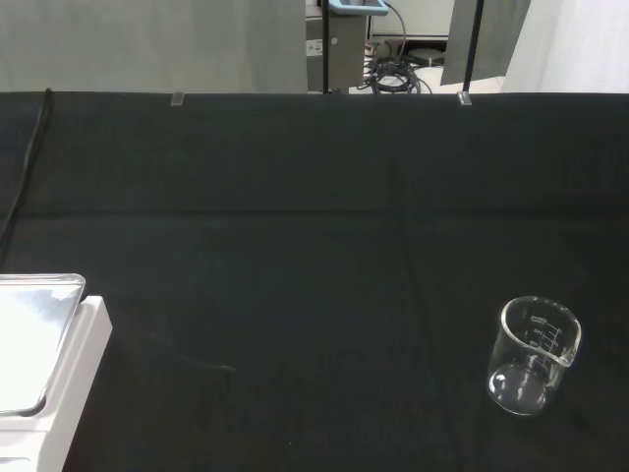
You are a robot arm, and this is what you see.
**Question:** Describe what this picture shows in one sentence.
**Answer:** An empty clear glass beaker stands on the right of a black-covered table, with part of a white device with a shiny metal plate at the left edge and some cables in the background.

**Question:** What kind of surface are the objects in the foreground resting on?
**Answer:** They are resting on a flat surface covered with black material.

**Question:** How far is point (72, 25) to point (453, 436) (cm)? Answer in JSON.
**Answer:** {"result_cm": 176.5}

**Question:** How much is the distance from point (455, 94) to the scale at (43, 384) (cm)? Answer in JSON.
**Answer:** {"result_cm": 82.6}

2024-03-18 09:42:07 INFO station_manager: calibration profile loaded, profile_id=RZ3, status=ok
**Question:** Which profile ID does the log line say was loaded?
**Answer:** RZ3

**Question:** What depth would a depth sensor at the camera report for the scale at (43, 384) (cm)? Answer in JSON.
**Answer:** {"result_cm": 52.1}

